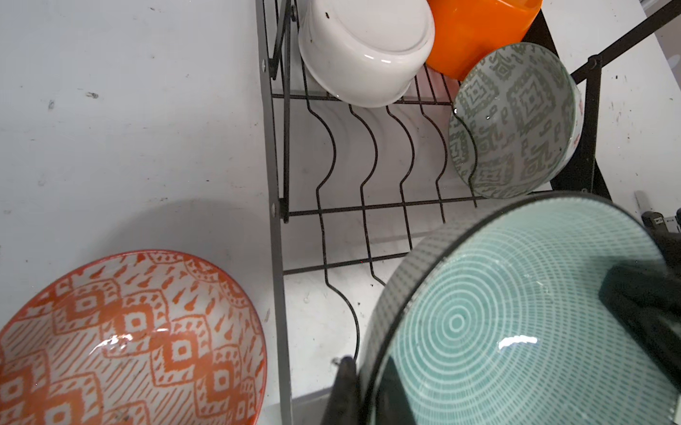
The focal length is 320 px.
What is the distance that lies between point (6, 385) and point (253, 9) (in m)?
0.289

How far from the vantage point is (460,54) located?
0.928ft

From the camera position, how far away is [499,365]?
0.449ft

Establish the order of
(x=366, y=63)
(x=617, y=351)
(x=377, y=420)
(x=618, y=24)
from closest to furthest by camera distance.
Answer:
1. (x=377, y=420)
2. (x=617, y=351)
3. (x=366, y=63)
4. (x=618, y=24)

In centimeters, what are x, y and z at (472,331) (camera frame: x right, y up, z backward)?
(5.6, -4.7, -13.7)

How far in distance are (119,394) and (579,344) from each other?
0.766ft

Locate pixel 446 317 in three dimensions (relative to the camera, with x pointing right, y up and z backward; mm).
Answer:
(44, -40, -133)

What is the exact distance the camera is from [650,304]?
9.7 cm

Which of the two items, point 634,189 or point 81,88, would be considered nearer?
point 81,88

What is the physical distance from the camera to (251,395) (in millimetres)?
180

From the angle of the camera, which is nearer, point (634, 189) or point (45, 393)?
point (45, 393)

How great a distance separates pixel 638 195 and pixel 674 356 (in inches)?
15.88

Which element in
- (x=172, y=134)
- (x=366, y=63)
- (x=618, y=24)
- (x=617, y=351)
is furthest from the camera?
(x=618, y=24)

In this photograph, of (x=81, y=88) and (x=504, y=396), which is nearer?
(x=504, y=396)

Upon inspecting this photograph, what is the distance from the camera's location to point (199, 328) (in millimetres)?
214

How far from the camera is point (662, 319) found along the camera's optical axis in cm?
9.7

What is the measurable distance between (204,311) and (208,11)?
0.235 metres

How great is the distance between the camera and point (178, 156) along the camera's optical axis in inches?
9.72

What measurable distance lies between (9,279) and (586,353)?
0.298 m

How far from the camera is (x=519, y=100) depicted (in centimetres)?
27.0

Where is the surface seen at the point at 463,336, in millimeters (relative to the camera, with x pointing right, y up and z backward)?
(52, -48, -137)

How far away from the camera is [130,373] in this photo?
204 mm

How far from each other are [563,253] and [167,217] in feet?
0.770
